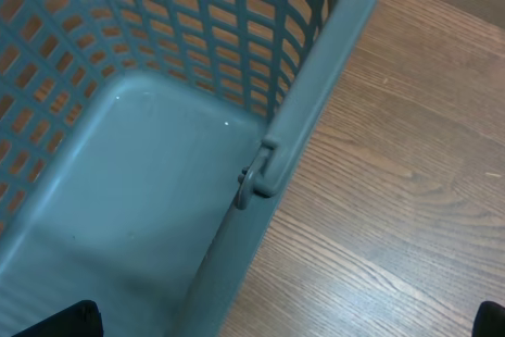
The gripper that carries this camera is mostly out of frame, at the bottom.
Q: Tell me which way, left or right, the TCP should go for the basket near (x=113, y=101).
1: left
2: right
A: 1
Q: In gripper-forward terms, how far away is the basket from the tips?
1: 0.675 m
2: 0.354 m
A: 2
